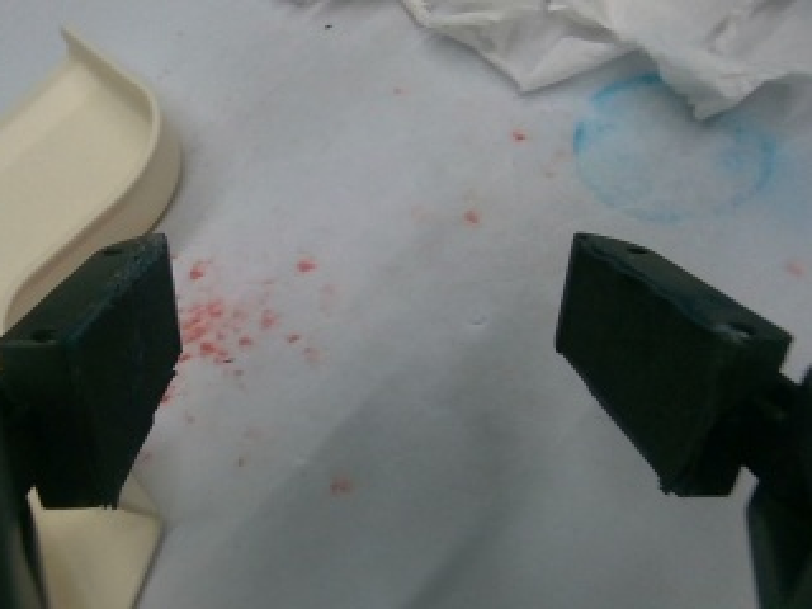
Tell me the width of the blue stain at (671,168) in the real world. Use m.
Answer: 0.045m
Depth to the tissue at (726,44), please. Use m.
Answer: 0.150m
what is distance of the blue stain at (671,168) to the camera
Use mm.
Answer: 137mm
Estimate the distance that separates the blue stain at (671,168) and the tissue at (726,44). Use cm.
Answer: 4.6cm
